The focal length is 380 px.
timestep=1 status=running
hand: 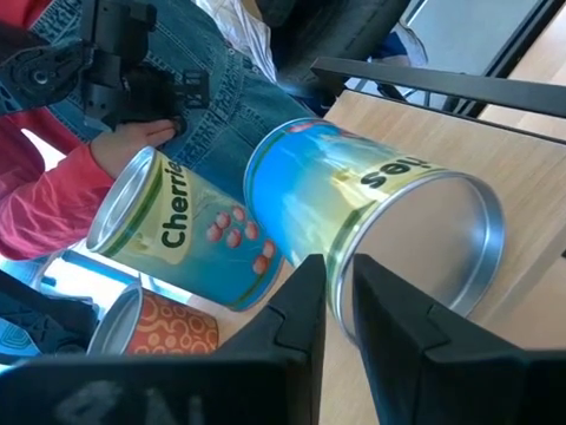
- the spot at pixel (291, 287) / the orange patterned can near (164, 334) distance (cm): 17
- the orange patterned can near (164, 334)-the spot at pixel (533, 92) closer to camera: spot at pixel (533, 92)
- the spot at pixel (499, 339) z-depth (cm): 6
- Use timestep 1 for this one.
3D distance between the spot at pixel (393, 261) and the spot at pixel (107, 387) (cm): 11
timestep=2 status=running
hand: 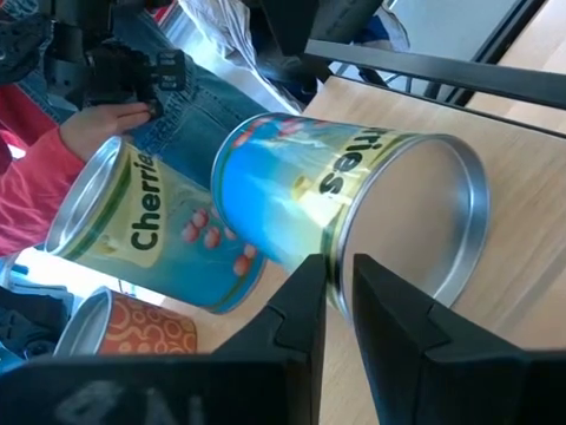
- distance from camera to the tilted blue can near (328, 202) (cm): 11
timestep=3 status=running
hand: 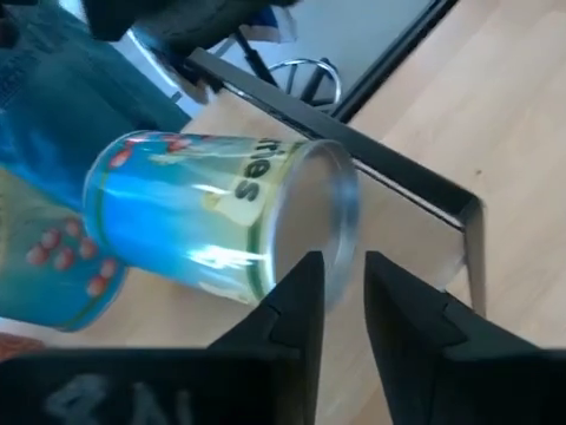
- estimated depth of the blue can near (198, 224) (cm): 12
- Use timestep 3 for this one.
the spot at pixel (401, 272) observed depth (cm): 9
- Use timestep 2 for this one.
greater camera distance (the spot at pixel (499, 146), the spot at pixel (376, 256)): spot at pixel (499, 146)
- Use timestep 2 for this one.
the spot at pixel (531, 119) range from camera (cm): 31
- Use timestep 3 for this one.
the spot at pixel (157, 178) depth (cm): 13
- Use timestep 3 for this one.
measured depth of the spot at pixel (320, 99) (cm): 144
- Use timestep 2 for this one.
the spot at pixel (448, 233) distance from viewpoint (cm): 13
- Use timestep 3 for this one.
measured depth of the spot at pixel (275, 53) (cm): 162
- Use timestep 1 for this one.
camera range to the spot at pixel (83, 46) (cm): 37
